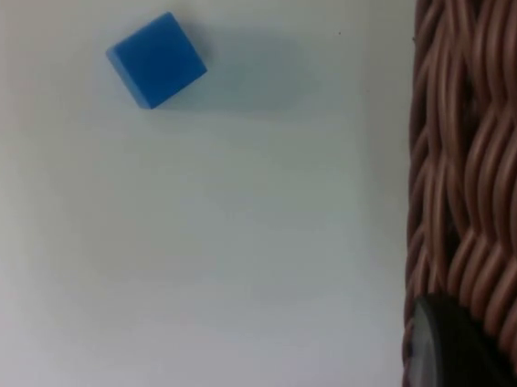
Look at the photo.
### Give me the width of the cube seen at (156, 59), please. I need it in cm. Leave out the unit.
3.4

